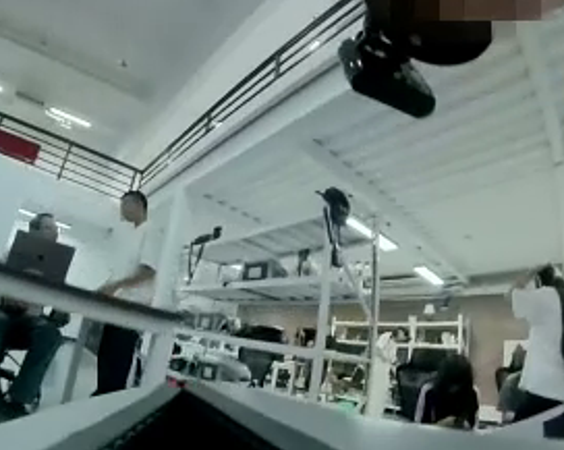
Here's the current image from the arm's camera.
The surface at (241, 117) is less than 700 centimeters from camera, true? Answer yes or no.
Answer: yes
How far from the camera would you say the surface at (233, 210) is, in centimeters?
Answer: Approximately 447.0 centimeters.
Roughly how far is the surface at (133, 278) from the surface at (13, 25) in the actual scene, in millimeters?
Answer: The distance is about 6096 millimeters.
